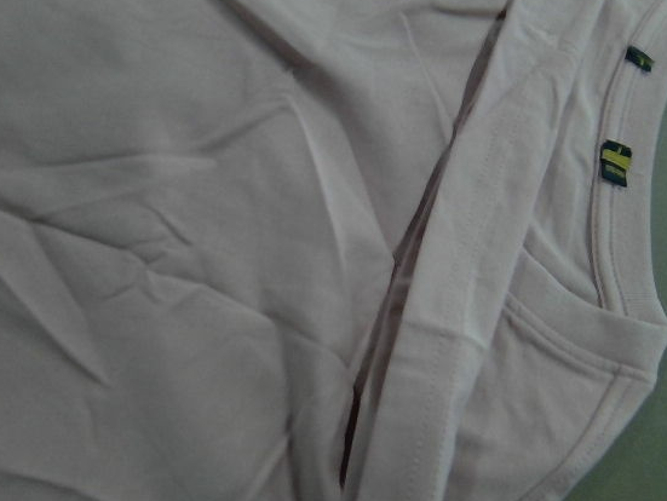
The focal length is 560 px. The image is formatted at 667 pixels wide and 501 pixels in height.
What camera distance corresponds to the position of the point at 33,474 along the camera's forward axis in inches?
5.80

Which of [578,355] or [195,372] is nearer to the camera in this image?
[195,372]

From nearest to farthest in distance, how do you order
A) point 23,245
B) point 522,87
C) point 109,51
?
point 23,245 → point 109,51 → point 522,87

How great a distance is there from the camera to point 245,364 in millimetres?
168

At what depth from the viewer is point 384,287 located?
183 millimetres

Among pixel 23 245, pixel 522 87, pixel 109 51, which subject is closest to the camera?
pixel 23 245

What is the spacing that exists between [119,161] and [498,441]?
148 mm

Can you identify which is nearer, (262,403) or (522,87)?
(262,403)

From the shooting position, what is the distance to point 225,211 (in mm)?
178

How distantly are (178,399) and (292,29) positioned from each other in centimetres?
13.3

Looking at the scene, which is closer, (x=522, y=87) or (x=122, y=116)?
(x=122, y=116)

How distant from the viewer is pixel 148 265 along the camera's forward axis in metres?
0.169

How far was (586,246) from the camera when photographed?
0.667 ft

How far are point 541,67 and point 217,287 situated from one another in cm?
15.1

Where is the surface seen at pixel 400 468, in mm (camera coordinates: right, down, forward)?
(19, 63, 162)

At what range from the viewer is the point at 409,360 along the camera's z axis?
178mm

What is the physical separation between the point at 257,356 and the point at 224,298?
20mm

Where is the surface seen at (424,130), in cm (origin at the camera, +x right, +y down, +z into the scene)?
(3.2, -4.3, 20.1)

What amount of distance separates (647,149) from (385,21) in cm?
11.2

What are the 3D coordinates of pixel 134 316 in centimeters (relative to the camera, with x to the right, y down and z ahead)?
(-5.9, 2.0, 16.4)

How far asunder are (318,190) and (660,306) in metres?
0.128

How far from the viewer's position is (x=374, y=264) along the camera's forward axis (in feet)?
0.606

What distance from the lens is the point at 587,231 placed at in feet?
0.673
